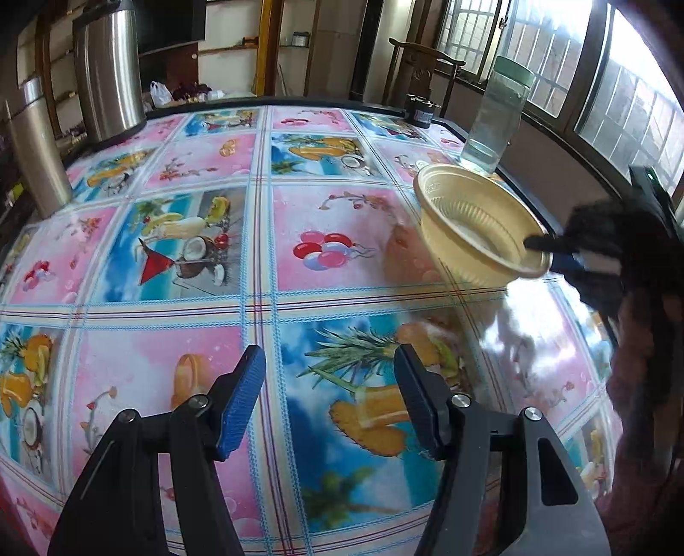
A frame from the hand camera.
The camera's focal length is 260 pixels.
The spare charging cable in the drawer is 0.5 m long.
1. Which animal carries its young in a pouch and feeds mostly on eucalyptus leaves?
The koala carries its young in a pouch and eats mostly eucalyptus leaves.
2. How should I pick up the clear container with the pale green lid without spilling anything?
Grip its sides and keep it upright.
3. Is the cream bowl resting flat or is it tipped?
The cream bowl is tipped to one side.
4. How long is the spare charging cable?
0.5 m
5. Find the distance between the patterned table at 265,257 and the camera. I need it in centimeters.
about 17.9 centimetres
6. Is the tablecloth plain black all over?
No, it's colourful and patterned.
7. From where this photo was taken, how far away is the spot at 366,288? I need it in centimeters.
about 17.5 centimetres
